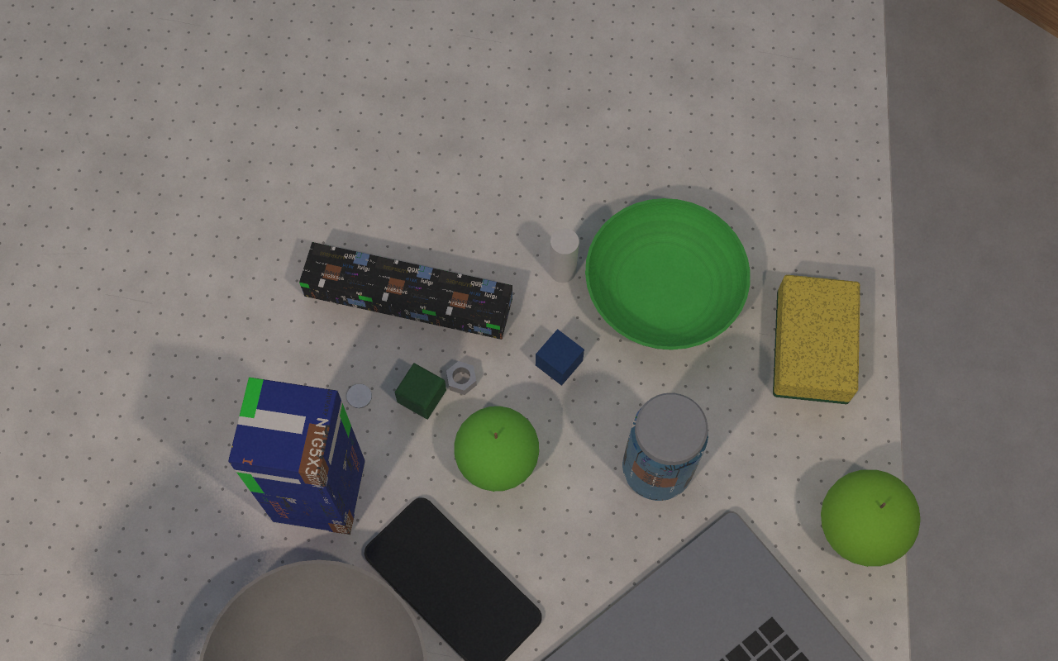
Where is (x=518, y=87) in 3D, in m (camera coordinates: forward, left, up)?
(1.378, 0.011, 0.248)

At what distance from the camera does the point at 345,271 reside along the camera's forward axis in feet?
4.146

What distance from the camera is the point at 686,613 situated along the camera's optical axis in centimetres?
117.5

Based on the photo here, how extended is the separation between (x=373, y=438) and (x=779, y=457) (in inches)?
14.69

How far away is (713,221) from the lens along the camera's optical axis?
4.229 ft

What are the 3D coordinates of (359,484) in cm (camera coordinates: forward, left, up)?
(121.6, 15.3, -13.9)

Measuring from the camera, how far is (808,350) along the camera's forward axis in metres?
1.236

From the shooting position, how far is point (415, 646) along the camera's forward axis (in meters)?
1.131

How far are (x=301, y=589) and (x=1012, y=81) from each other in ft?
4.935

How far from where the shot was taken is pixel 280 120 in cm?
136.2

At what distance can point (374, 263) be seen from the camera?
1.267 metres

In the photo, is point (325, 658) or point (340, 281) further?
point (340, 281)

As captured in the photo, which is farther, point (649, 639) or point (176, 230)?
point (176, 230)

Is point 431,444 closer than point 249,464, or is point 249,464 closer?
point 249,464

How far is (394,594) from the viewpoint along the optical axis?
1133mm

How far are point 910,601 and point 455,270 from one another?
2.976ft

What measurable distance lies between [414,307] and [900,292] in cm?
100.3
